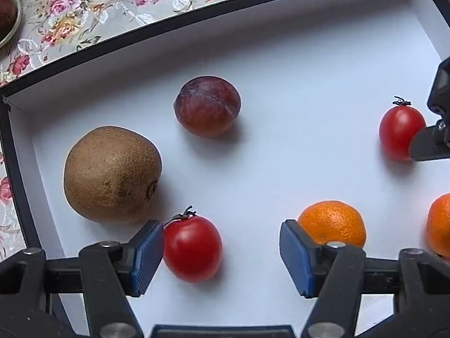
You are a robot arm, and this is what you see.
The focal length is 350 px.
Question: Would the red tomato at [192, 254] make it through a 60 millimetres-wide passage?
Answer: yes

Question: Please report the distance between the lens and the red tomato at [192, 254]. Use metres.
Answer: 0.176 metres

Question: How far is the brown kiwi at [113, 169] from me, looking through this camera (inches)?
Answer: 6.5 inches

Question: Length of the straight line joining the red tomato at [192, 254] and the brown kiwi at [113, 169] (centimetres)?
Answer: 5.9 centimetres

